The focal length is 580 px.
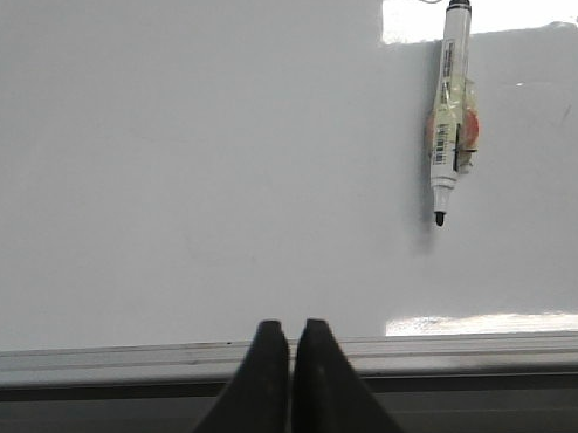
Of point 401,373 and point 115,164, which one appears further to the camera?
point 115,164

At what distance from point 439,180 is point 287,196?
0.290 ft

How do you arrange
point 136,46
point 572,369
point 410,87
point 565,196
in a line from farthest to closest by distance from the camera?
point 136,46, point 410,87, point 565,196, point 572,369

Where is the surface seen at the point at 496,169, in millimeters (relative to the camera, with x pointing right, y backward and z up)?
(122, -338, 28)

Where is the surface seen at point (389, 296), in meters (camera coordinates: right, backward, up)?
(0.056, -0.324, -0.045)

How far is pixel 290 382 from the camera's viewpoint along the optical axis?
10.3cm

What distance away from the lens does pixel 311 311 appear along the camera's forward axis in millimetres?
325

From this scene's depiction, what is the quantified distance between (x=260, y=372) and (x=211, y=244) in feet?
0.830

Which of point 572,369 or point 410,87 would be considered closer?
point 572,369

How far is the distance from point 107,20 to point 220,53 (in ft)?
0.273

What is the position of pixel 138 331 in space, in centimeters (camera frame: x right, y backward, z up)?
(-8.5, -33.1, -6.5)

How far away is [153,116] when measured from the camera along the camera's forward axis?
0.366 m

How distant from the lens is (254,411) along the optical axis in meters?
0.080

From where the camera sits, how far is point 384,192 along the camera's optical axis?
1.115ft

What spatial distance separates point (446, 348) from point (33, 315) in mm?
234

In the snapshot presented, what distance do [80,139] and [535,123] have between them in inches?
11.01

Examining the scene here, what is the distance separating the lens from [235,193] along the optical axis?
1.139 feet

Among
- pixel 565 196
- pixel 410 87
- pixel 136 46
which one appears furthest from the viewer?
pixel 136 46

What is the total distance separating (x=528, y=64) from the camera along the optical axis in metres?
0.353

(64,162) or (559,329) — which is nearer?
(559,329)

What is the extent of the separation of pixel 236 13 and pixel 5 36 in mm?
159

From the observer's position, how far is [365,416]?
3.16 inches

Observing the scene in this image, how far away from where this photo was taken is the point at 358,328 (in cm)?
32.1
